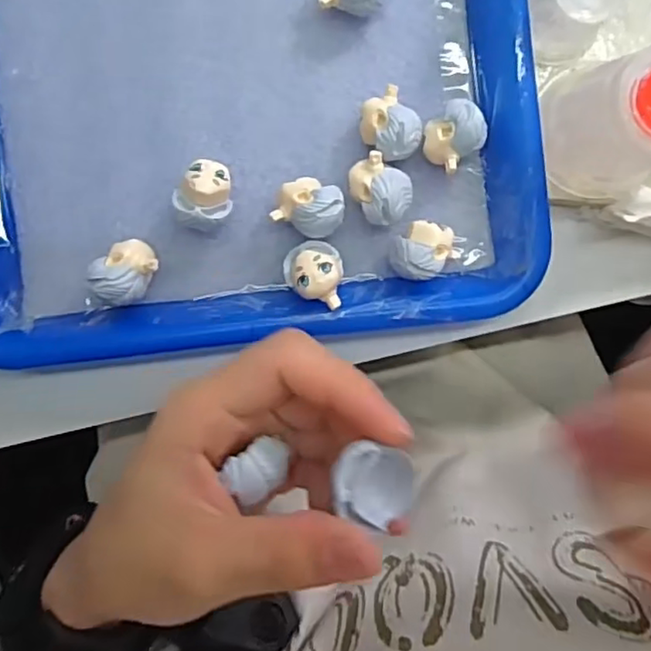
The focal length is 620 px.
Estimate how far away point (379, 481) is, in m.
0.16
